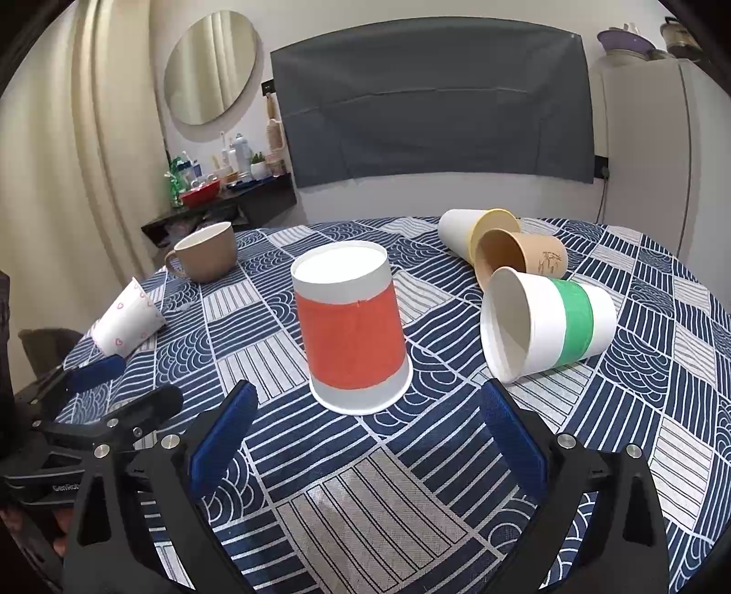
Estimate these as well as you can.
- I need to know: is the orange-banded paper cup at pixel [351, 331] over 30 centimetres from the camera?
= No
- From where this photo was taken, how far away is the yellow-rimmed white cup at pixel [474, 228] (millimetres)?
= 255
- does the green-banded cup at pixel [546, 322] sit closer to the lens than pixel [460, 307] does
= Yes
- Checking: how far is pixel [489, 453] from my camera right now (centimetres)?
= 13.2
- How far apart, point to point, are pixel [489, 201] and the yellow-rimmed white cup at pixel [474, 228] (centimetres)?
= 77.4
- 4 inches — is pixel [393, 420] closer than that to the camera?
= No
